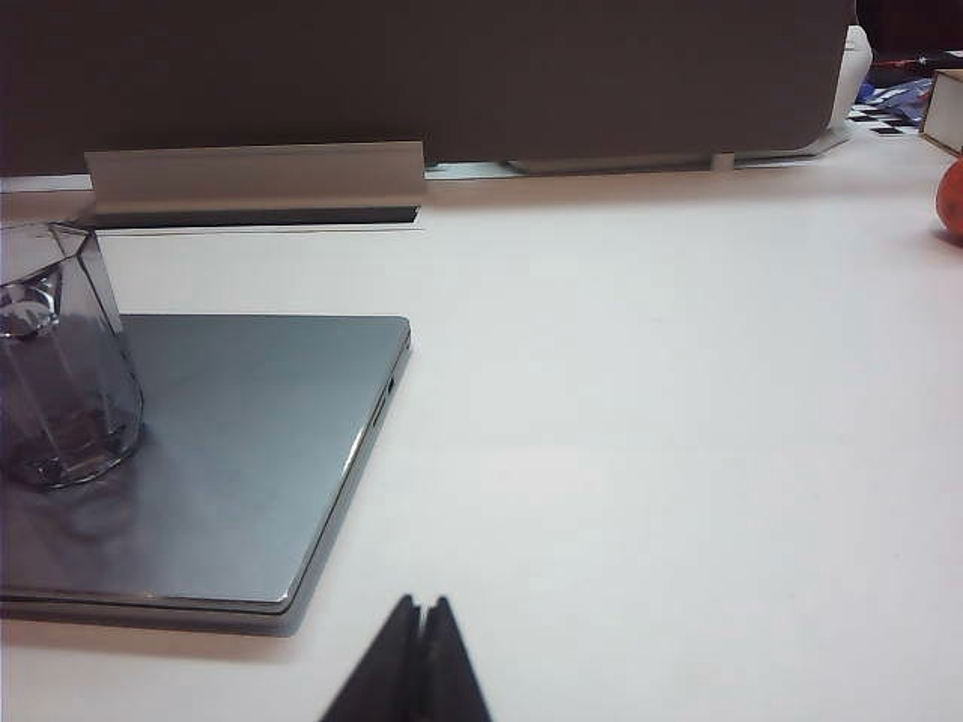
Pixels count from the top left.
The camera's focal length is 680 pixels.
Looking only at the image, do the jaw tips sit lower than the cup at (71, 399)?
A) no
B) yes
B

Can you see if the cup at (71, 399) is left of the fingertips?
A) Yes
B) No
A

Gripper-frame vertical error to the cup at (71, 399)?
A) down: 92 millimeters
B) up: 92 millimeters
A

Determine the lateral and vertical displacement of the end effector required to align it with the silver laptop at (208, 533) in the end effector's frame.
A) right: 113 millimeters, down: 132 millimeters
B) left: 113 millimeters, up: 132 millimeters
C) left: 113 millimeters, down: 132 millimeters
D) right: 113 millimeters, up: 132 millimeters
C

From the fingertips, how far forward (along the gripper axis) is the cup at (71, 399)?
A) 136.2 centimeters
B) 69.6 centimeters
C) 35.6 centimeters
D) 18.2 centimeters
D

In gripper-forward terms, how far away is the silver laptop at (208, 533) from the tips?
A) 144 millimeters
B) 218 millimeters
A

